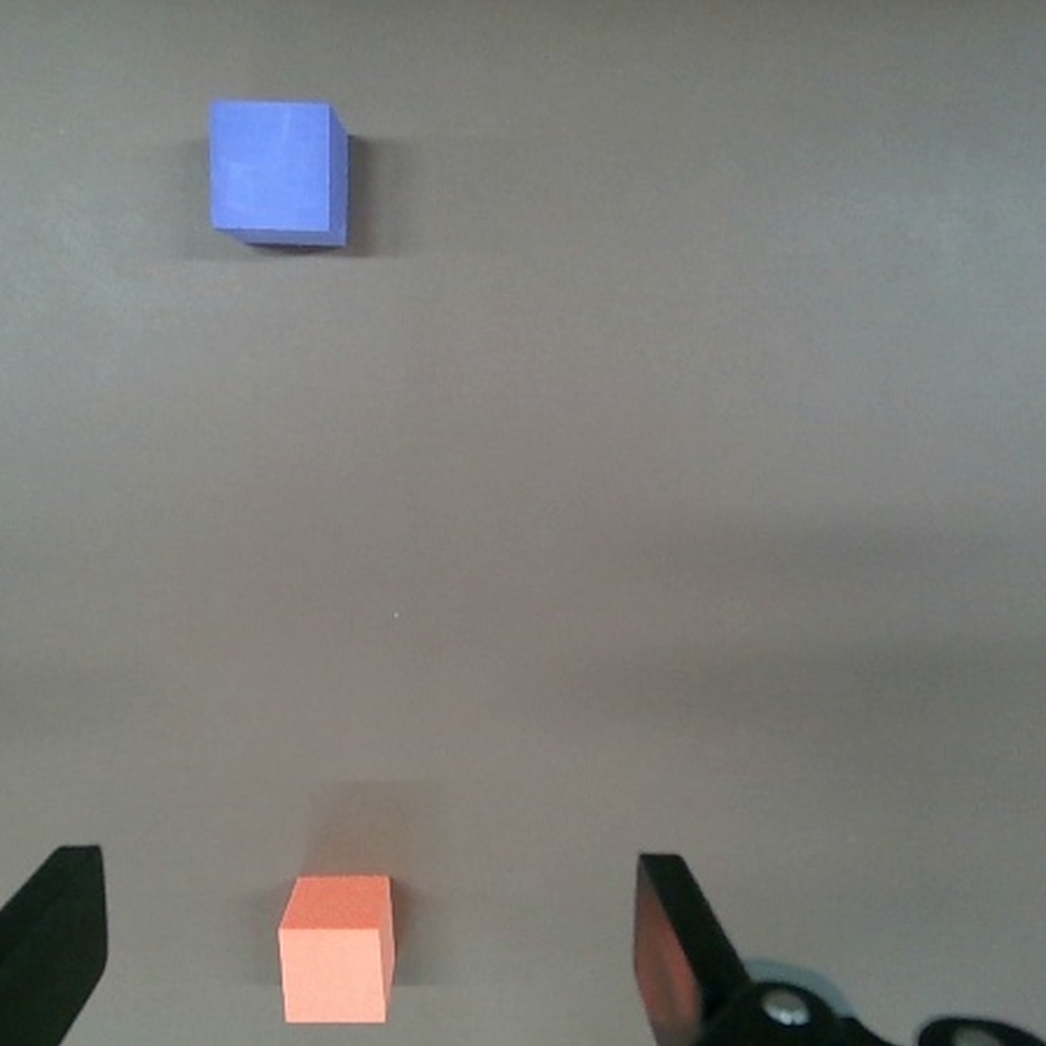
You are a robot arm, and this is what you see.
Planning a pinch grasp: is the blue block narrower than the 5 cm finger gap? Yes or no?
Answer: No
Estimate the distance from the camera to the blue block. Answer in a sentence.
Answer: The camera sees the blue block at a depth of 44.1 cm.
